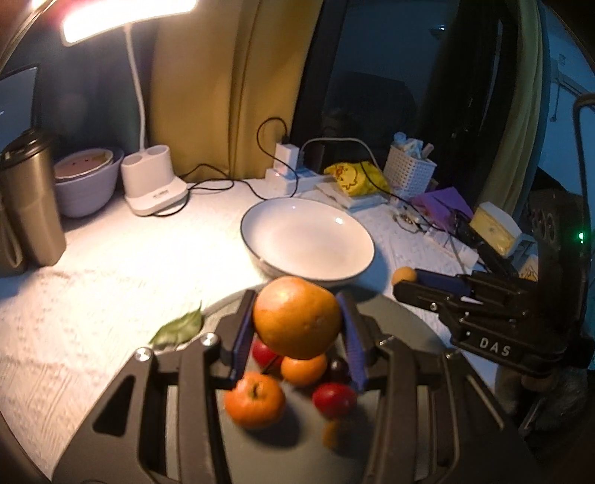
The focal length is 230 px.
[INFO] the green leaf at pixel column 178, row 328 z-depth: 17.6 centimetres
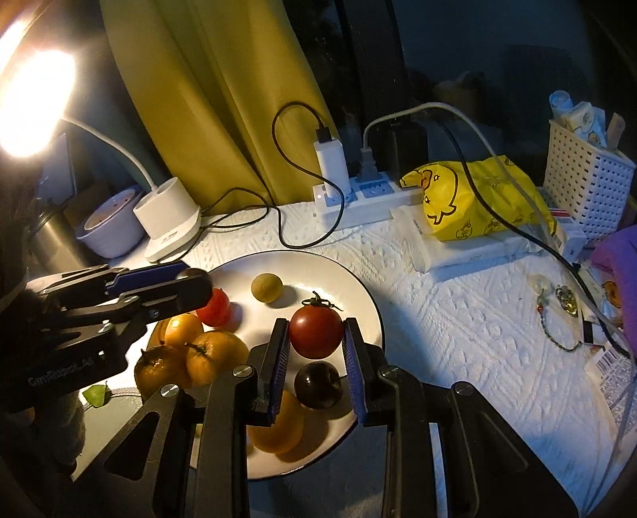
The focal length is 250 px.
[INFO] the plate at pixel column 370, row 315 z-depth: 14.3 centimetres
